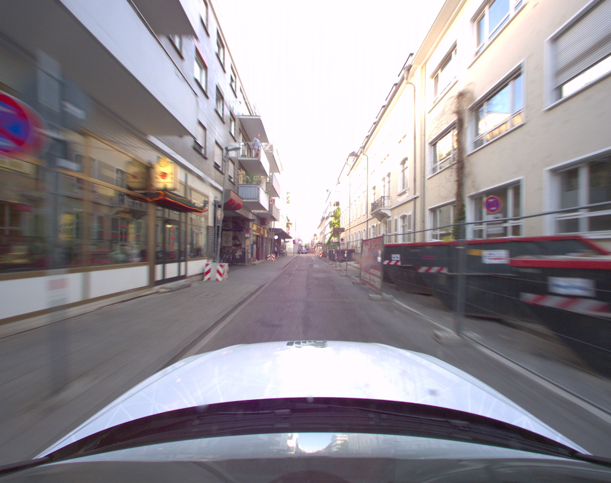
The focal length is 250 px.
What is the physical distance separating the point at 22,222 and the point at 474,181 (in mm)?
13910

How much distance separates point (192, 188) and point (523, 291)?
10380mm

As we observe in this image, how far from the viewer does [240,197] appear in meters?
15.2

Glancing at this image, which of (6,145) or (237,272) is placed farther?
(237,272)

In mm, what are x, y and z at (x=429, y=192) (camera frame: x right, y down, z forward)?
(7282, -2839, 14743)

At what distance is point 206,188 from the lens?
451 inches

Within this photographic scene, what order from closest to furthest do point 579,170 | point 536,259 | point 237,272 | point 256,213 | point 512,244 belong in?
point 536,259 → point 512,244 → point 579,170 → point 237,272 → point 256,213

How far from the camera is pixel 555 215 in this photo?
748cm

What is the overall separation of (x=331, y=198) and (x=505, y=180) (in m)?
67.7

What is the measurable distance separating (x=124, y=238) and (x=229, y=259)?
39.1 ft

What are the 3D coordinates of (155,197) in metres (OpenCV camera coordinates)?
(-4.35, -1.26, 7.15)

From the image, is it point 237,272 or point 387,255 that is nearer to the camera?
point 387,255

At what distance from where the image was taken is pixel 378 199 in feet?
81.2

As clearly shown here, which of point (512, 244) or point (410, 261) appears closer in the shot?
point (512, 244)

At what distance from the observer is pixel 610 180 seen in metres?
8.05

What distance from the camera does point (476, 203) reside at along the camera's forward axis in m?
11.2

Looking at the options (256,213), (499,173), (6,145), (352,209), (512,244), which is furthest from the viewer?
(352,209)

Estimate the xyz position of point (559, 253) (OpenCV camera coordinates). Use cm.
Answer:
(461, 22, 456)

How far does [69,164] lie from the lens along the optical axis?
2.57 meters

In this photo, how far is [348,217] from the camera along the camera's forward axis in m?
42.7

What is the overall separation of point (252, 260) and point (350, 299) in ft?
49.0

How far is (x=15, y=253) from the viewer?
4.05m

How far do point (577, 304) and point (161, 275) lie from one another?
30.4 feet
